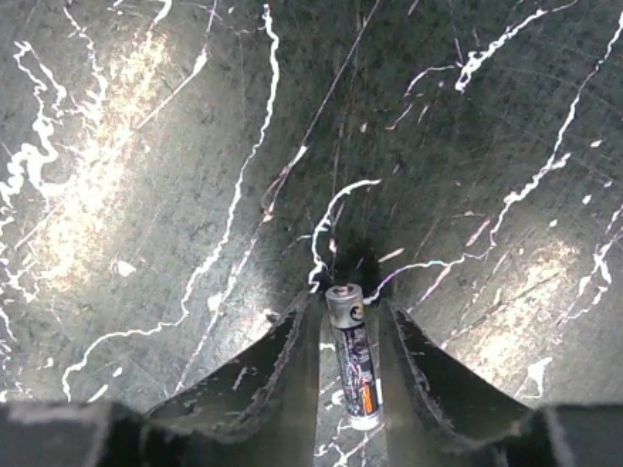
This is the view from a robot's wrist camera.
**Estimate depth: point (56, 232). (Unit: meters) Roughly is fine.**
0.16 meters

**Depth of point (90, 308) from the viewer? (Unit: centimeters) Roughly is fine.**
16 centimeters

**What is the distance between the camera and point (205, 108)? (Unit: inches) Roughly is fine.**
6 inches

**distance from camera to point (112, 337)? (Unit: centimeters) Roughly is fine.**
17 centimeters

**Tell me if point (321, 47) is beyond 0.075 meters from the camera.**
Yes

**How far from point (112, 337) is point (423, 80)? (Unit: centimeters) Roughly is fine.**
11 centimeters

